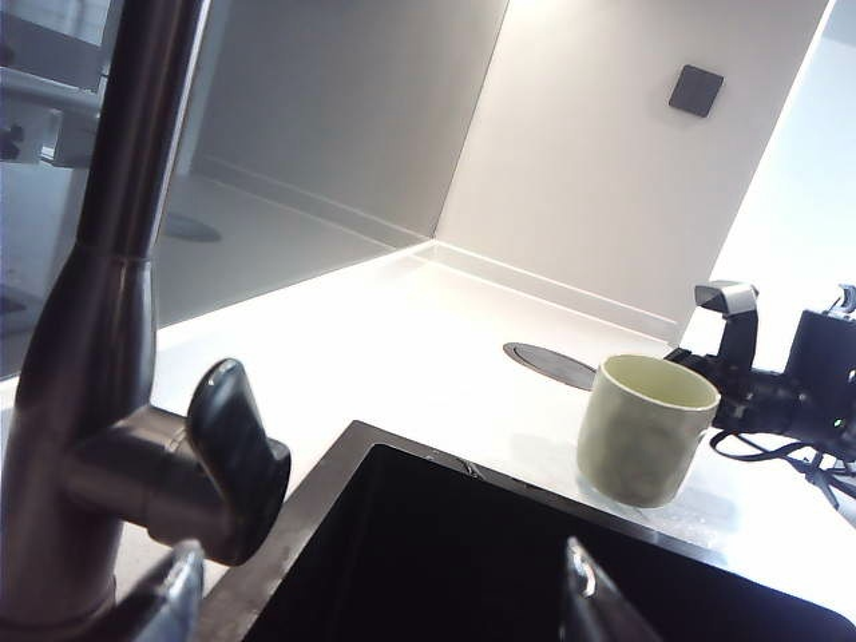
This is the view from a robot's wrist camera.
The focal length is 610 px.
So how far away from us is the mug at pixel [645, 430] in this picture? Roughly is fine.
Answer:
45cm
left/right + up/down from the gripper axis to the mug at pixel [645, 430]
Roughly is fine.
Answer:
right: 16cm, down: 21cm
